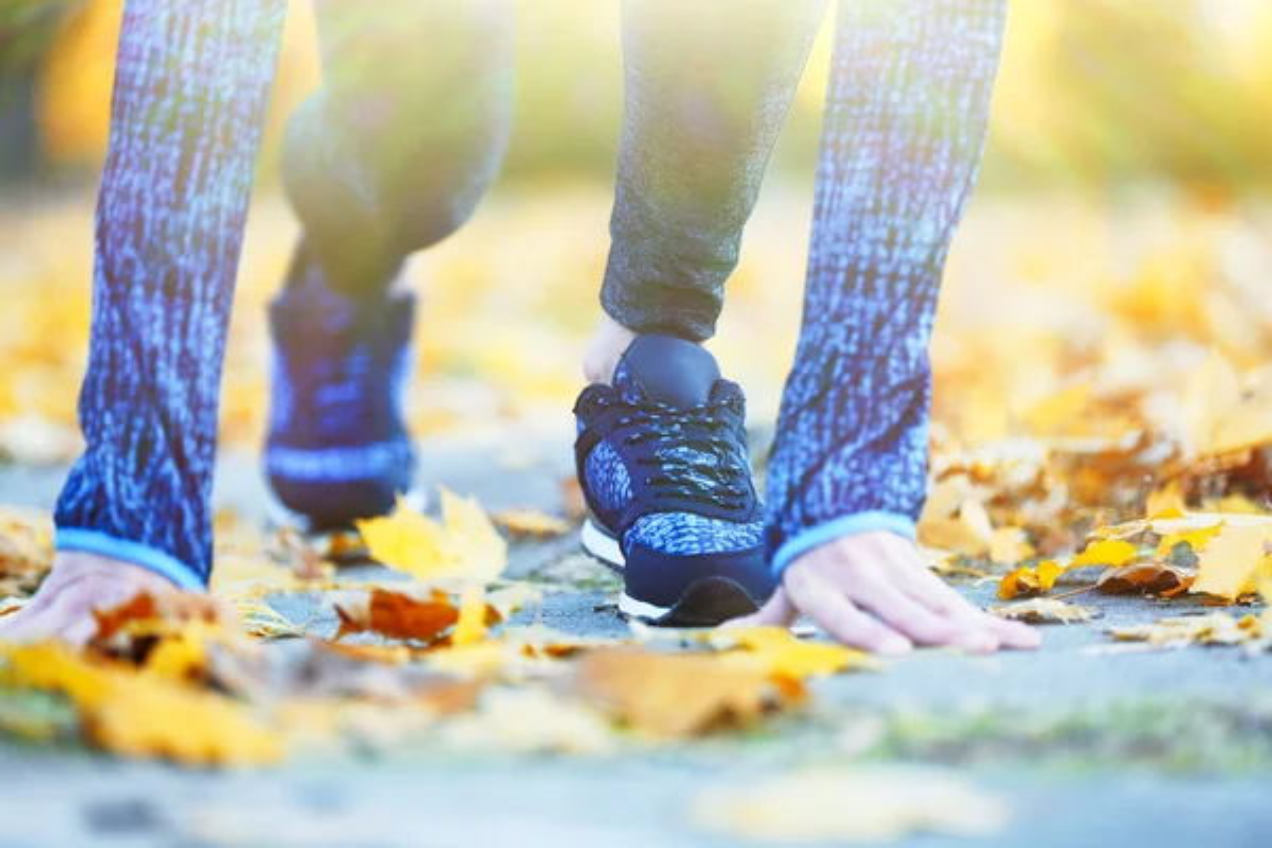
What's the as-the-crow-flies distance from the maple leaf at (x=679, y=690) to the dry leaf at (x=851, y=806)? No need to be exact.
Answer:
14 cm
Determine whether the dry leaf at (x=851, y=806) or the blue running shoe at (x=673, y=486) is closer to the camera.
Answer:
The dry leaf
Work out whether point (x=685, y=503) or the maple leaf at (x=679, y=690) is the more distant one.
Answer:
Point (x=685, y=503)
